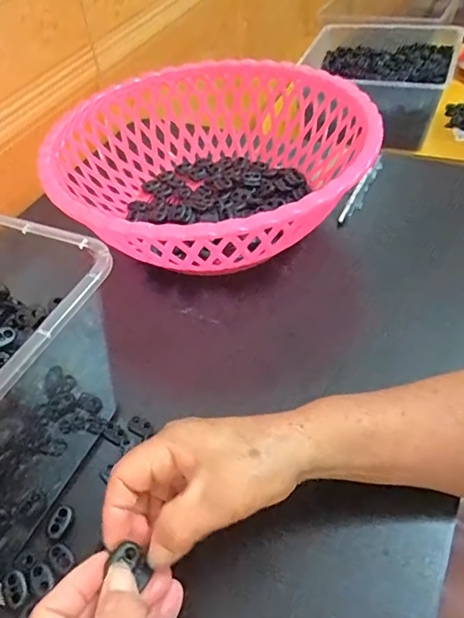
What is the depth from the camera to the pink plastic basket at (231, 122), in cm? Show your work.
Edge pixels: (43, 192), (384, 135)
Physical size across the line of sight ~ 33.9 cm
Size in pixels = sqrt((384 - 43)**2 + (192 - 135)**2) = 346 px
Focal length ~ 500 px
Depth = focal length * physical size / size in pixels = 500 * 33.9 / 346 = 49.0 cm
